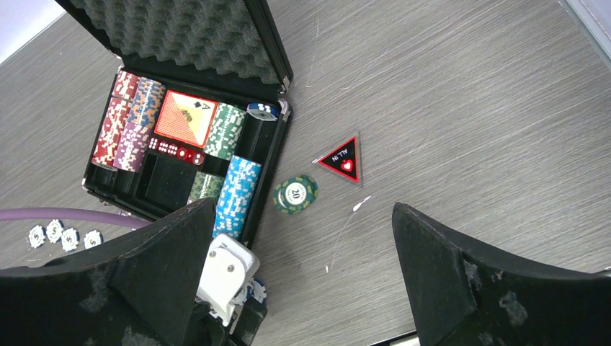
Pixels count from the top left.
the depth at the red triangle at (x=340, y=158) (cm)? 38.0 centimeters
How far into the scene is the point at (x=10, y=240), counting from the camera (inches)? 22.2 inches
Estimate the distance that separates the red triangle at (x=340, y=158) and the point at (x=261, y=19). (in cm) 17.7 centimeters
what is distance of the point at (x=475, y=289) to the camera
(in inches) 3.0 inches
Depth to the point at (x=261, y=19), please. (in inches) 11.2 inches
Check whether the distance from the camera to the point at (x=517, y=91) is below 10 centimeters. no
